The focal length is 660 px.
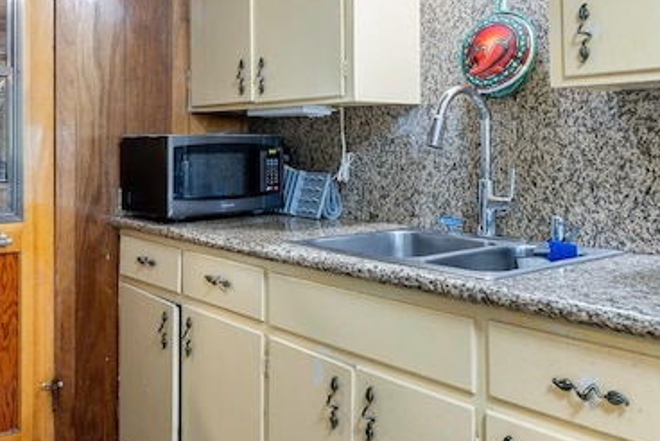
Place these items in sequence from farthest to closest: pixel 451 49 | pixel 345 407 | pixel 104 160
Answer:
pixel 104 160 → pixel 451 49 → pixel 345 407

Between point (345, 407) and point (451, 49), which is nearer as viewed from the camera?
point (345, 407)

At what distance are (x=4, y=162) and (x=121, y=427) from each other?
107cm

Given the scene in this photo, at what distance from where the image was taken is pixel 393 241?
6.91ft

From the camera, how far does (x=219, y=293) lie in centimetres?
196

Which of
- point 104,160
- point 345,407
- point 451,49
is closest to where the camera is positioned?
point 345,407

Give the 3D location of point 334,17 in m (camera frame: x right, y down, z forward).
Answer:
(0.01, -0.62, 1.98)

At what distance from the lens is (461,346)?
53.9 inches

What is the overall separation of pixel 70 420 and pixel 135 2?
5.17 feet

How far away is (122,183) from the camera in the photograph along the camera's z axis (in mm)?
2447

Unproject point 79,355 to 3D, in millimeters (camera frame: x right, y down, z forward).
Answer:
(-917, 494, 2401)

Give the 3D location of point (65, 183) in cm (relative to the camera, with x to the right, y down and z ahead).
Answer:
(-95, -13, 231)

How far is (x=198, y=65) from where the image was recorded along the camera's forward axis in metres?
2.57

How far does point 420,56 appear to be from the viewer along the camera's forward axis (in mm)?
2107

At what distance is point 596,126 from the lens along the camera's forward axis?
174 cm

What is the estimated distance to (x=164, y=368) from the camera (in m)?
2.19

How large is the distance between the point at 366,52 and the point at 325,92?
176mm

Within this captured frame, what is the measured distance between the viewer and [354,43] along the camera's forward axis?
194 cm

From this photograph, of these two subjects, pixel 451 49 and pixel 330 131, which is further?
pixel 330 131

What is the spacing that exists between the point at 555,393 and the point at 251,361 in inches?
34.5

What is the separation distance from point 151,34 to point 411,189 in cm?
120

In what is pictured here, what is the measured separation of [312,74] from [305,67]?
0.04m

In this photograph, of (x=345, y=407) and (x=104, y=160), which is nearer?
(x=345, y=407)
